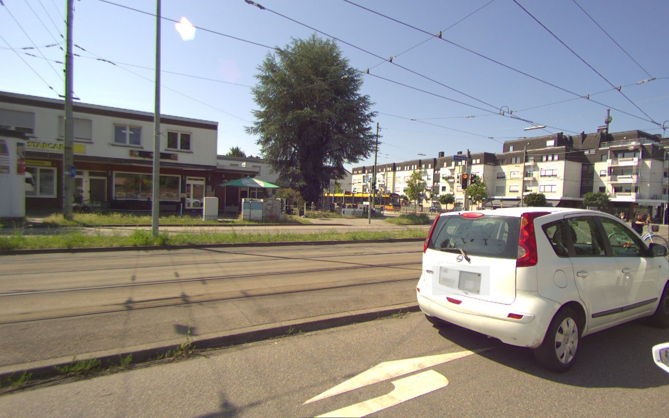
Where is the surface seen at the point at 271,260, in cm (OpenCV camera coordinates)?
(-155, 113, 818)

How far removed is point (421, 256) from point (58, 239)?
30.5 ft

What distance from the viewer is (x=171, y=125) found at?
2508 centimetres

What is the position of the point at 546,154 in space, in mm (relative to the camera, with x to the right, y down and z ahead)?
(39225, -10251, 64319)

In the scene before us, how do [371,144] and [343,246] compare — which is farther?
[371,144]

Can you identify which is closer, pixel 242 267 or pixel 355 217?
pixel 242 267

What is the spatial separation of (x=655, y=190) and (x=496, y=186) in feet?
82.1

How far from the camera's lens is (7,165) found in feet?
51.1

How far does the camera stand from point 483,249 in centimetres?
348

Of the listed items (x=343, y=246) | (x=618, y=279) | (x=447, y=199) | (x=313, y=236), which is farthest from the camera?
(x=447, y=199)

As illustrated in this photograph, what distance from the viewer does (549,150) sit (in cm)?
6336

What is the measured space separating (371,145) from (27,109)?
1203 inches

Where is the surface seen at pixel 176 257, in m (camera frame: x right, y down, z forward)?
(-3.85, 1.06, 8.22)

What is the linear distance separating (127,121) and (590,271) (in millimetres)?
27238

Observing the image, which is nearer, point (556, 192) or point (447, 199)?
point (556, 192)

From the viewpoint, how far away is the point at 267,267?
7479mm

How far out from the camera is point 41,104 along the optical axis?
2127 centimetres

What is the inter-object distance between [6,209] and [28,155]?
31.0 feet

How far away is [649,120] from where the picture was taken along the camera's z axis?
15.0m

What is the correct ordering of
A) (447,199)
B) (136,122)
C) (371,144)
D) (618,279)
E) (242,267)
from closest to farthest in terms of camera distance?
(618,279)
(242,267)
(136,122)
(371,144)
(447,199)

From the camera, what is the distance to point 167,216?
20.3m

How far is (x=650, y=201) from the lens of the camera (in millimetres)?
55779

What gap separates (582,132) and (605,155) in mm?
6728
